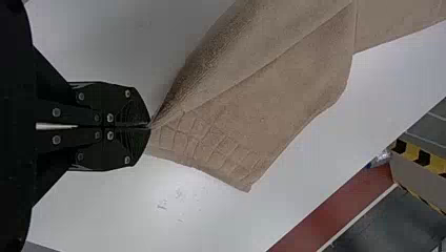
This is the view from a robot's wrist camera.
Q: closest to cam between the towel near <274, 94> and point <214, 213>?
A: towel near <274, 94>
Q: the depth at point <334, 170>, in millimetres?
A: 512
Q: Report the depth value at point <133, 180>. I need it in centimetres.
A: 32.8
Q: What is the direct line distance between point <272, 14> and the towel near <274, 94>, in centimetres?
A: 11.9
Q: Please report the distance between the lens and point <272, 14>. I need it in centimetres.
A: 29.5
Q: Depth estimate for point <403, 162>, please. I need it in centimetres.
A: 205.6
